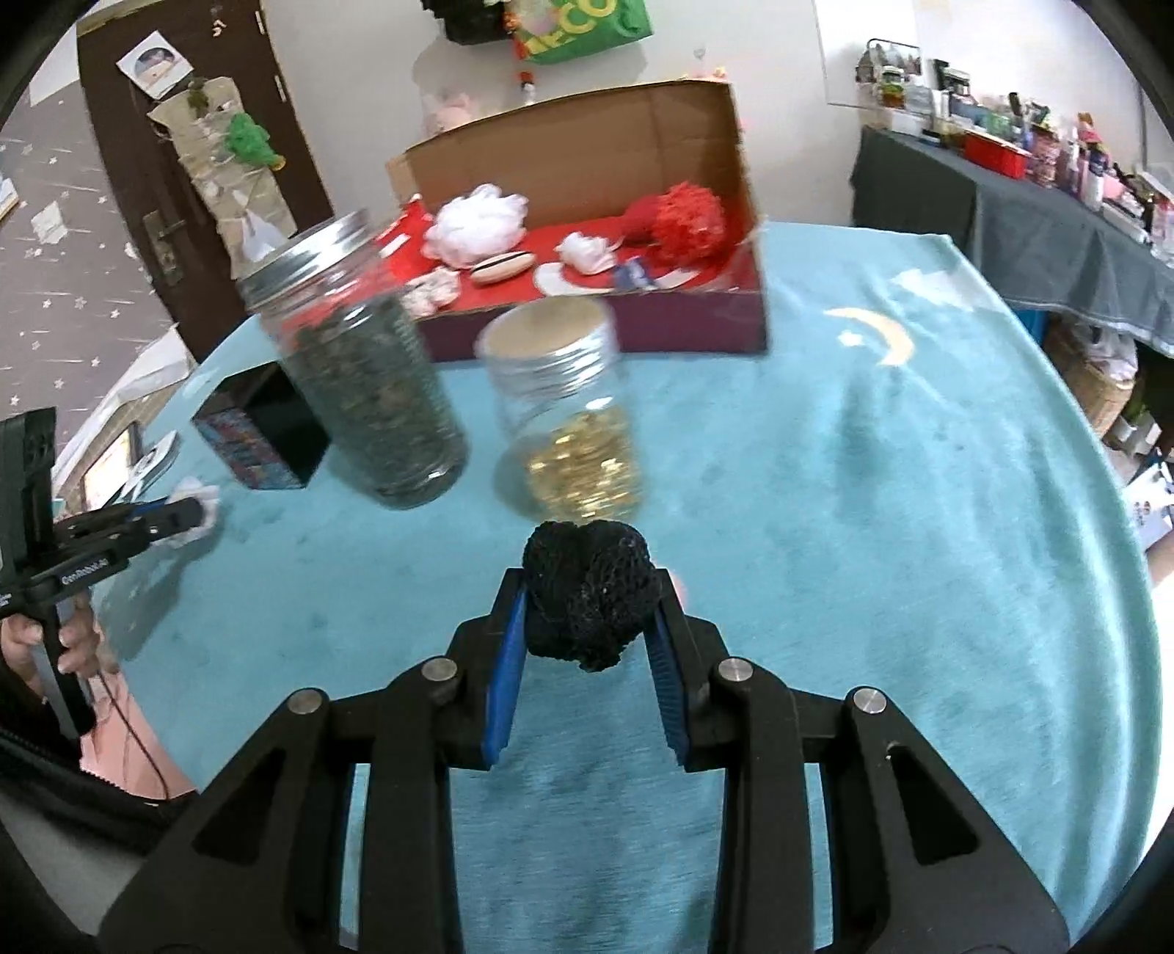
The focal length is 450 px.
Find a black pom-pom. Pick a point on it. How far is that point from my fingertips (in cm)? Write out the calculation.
Where the fingertips would meet: at (586, 593), depth ≈ 12.9 cm
Black pom-pom: at (593, 584), depth ≈ 10.0 cm
Forward = object depth - fingertip depth = 10.0 - 12.9 = -2.9 cm
Right of the fingertips ≈ 0.1 cm
Down from the fingertips ≈ -1.0 cm
Total distance = √(forward² + right² + down²) = √((-2.9)² + 0.1² + (-1.0)²) = 3.1 cm
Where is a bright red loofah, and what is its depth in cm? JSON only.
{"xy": [690, 216], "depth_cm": 26.9}
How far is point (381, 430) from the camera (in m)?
0.17
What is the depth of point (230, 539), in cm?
21.7
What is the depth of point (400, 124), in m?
1.10
